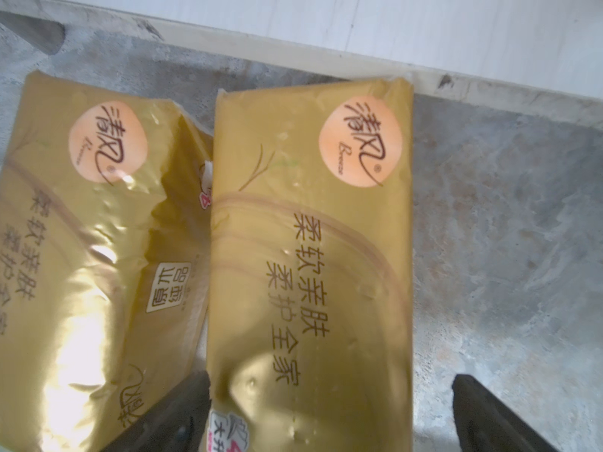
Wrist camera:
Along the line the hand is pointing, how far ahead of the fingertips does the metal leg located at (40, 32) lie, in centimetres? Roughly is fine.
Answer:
The approach-axis offset between the TCP and the metal leg located at (40, 32) is 18 centimetres.
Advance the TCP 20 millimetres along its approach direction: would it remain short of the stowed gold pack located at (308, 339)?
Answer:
No
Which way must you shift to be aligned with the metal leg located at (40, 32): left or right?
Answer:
In the photo, the metal leg located at (40, 32) is found to the left of the gripper.
